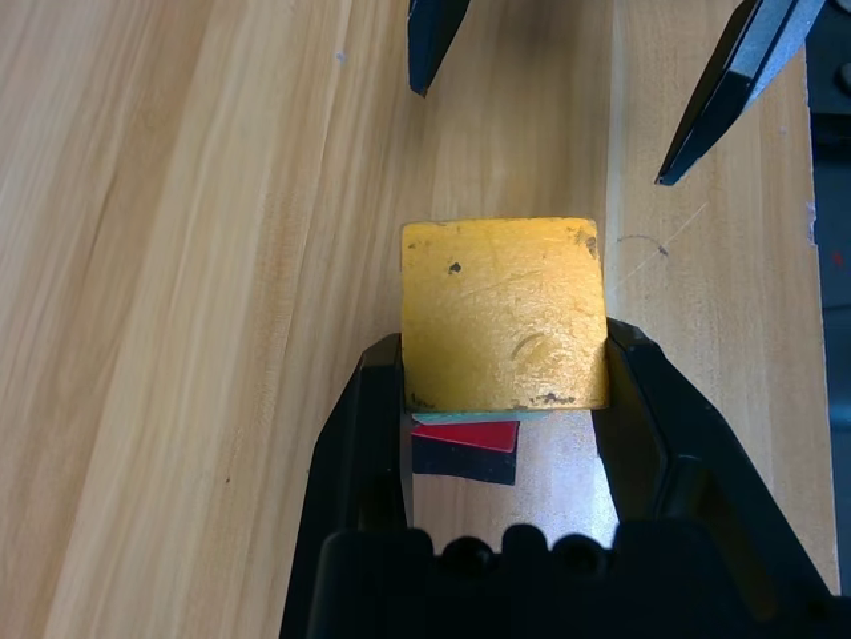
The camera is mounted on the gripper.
Prompt: For my lab report, what is the width of the yellow block?
Response: roughly 39 millimeters

Prompt: At what distance from the camera does the yellow block appear?
Response: roughly 100 millimeters

